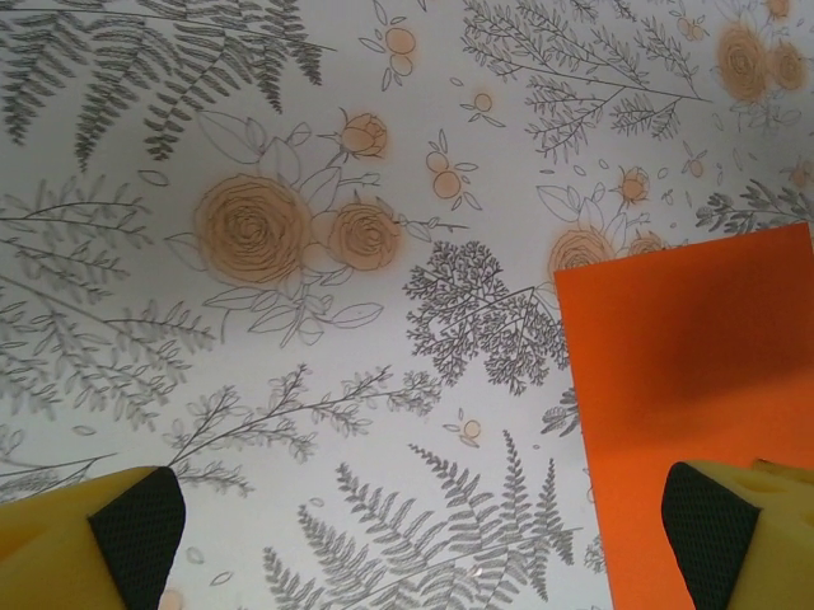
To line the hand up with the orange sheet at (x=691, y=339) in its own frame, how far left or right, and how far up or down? 14.2 centimeters to the right / 5.5 centimeters down
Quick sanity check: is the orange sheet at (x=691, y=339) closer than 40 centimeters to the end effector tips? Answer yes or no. Yes
